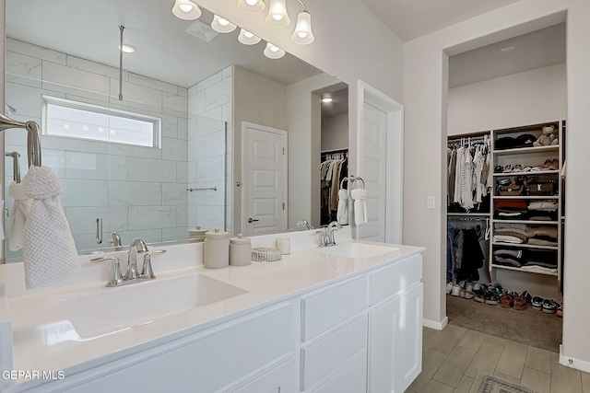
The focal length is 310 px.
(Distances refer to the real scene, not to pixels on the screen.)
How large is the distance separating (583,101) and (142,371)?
9.41 feet

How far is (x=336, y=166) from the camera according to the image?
7.32 feet

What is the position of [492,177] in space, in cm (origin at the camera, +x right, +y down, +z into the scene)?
(230, -23, 356)

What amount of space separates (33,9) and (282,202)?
1.29 meters

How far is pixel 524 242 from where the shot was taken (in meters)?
3.36

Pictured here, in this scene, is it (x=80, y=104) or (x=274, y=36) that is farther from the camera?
(x=274, y=36)

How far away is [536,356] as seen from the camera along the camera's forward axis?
224 cm

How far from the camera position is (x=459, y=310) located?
3146 mm

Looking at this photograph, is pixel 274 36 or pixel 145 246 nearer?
pixel 145 246

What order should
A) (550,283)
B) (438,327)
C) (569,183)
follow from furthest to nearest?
(550,283) > (438,327) > (569,183)

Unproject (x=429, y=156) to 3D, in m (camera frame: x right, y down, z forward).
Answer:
(1.23, -0.37, 2.81)

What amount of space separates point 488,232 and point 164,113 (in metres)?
3.75

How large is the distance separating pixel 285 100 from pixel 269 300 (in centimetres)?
127

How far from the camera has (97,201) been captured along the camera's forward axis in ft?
3.59

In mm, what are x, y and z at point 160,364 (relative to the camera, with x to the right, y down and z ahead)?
(-293, 369, 669)

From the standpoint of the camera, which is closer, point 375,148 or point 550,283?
point 375,148

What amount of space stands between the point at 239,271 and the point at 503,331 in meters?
2.60

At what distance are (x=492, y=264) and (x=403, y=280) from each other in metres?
2.55

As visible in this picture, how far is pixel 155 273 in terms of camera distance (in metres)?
1.20

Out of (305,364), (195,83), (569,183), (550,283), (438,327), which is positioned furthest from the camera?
(550,283)

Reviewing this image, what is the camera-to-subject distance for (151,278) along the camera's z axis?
1.12 metres

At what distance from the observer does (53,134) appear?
1.00 metres

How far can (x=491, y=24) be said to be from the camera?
2.52 meters
